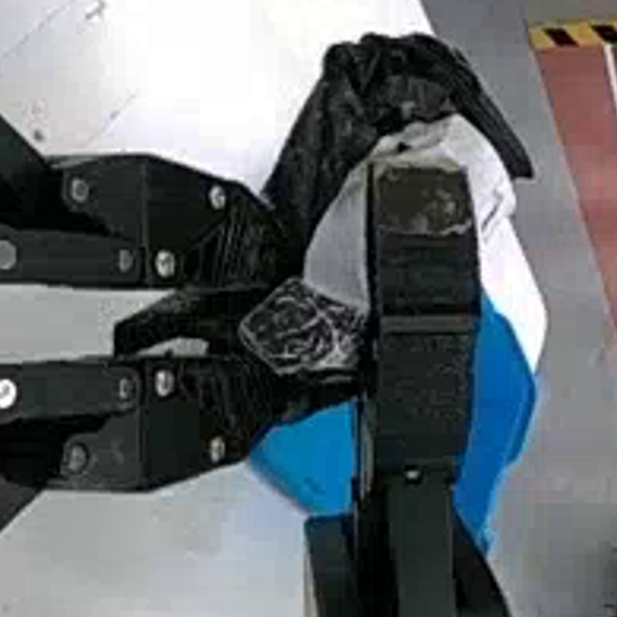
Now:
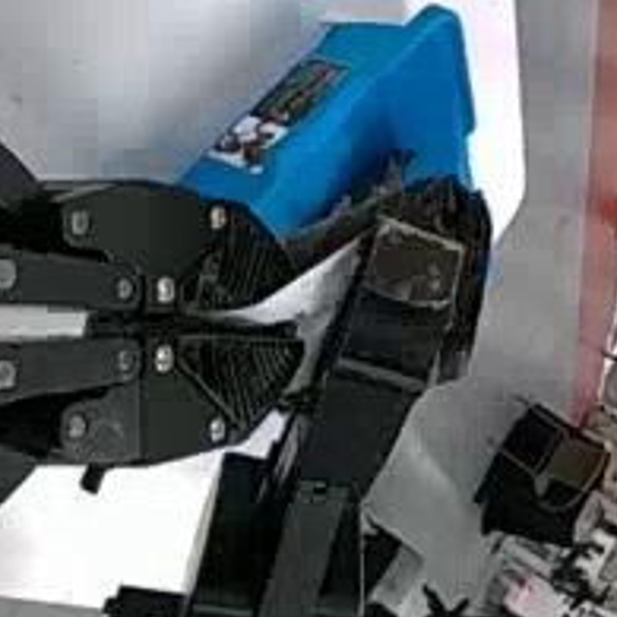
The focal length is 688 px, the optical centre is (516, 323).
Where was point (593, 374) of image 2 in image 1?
out of view
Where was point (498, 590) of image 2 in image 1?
out of view
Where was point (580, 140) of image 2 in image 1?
[590, 281]
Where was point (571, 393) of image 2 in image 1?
out of view
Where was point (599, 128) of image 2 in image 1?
[603, 264]
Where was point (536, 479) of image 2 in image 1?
out of view
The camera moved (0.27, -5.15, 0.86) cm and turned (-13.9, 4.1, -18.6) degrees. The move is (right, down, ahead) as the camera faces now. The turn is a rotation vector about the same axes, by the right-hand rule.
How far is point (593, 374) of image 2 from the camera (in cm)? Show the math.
Match in image 1: out of view, so can't triangulate
Estimated depth ≈ 671.9 cm
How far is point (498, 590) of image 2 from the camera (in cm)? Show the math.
Match in image 1: out of view, so can't triangulate
Estimated depth ≈ 593.3 cm
